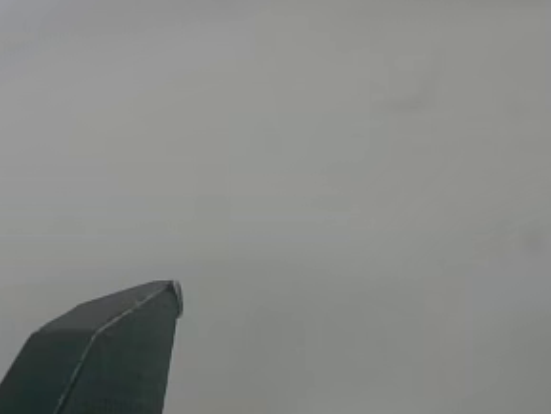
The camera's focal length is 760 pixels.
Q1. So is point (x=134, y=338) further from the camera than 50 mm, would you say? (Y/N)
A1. Y

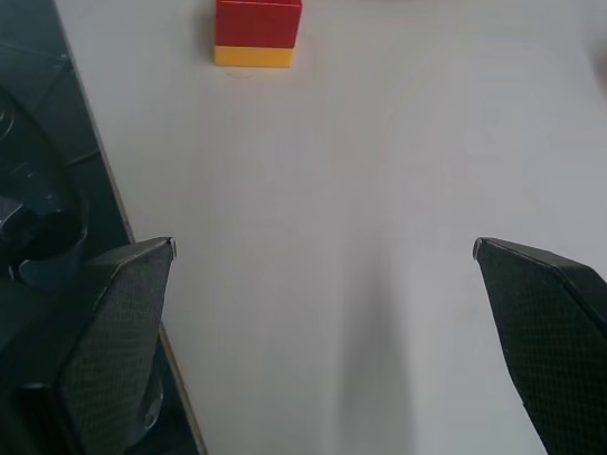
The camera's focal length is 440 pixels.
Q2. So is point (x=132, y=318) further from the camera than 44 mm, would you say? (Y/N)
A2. Y

